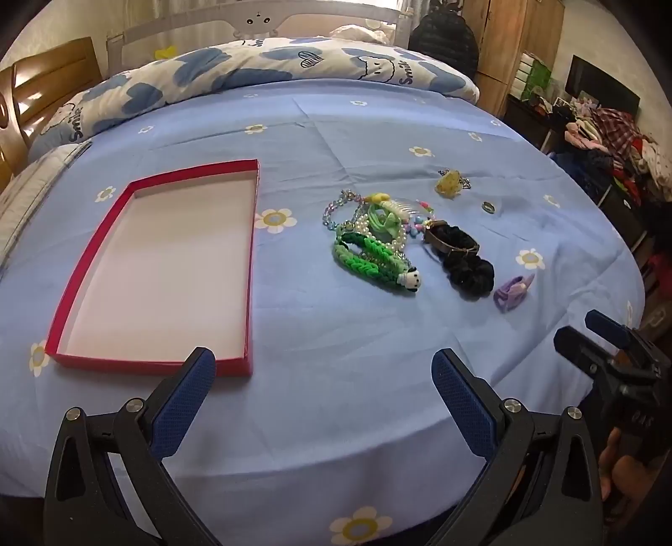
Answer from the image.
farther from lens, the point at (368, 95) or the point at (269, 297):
point at (368, 95)
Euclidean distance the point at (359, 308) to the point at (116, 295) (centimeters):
24.0
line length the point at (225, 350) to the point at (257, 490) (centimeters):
10.5
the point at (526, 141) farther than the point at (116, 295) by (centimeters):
44.1
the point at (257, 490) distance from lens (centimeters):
11.6
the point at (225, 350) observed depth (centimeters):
18.0
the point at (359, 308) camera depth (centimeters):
21.2
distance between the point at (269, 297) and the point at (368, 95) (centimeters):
77.7
